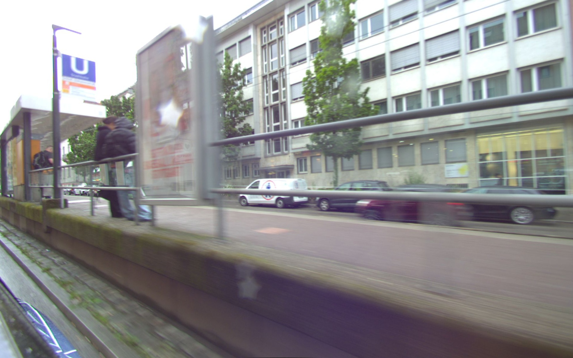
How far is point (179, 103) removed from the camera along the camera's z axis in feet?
9.81

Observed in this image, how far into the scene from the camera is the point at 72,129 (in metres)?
11.5

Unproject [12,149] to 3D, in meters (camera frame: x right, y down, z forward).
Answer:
(-9.10, -0.95, 10.06)

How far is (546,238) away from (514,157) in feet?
27.9

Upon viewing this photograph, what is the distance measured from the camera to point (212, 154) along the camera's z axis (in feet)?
9.19

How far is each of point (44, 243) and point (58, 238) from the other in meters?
1.20

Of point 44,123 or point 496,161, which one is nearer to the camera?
point 496,161

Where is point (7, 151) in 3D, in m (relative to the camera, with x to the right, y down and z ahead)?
(-10.83, -1.03, 11.76)

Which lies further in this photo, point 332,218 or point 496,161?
point 332,218

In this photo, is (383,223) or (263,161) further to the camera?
(383,223)

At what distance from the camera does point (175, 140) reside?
3064 millimetres

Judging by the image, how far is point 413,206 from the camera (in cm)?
1041

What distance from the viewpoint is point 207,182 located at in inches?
109

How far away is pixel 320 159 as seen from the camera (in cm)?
187

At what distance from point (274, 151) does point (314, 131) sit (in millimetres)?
390

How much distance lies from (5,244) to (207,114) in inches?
301

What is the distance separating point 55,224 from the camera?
5.62 meters

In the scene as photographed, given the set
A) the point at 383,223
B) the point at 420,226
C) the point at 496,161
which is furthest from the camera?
the point at 383,223

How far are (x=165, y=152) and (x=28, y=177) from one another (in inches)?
334

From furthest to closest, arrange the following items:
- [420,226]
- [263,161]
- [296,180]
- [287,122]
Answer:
[420,226], [263,161], [296,180], [287,122]

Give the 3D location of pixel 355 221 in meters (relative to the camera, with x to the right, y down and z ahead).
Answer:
(2.71, 1.55, 10.91)

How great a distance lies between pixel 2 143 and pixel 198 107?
1526 cm

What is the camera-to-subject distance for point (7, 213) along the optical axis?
10.8 metres
